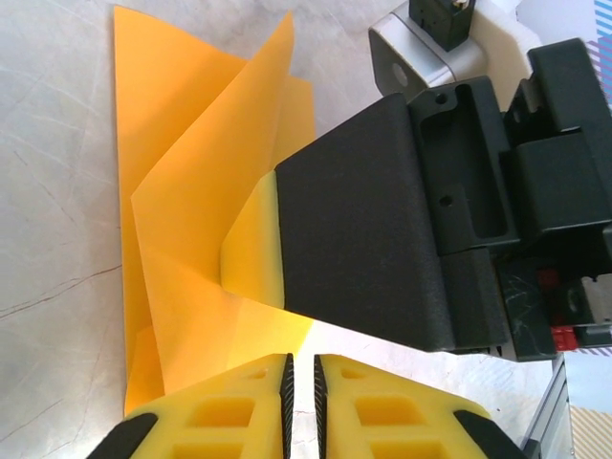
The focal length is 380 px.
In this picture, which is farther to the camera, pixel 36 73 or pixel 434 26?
pixel 434 26

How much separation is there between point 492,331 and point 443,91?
0.183ft

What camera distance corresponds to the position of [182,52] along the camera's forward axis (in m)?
0.131

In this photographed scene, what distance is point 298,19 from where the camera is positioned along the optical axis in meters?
0.177

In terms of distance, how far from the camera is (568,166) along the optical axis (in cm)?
7.2

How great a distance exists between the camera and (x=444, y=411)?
6.2cm

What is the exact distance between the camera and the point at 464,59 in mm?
123

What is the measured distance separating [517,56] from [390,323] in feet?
0.309

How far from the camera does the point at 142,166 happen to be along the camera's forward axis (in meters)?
0.119

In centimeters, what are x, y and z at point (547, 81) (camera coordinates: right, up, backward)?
(5.2, 3.1, -7.8)

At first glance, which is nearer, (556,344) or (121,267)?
(556,344)

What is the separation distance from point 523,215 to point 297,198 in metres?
0.049

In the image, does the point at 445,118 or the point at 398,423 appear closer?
the point at 398,423

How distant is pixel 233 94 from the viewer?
0.474 feet

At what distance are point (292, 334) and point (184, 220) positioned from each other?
0.225 feet

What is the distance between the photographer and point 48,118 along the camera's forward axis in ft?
0.330

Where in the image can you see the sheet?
[192, 191]

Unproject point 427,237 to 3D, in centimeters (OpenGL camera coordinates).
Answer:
(2.7, -0.1, -8.0)
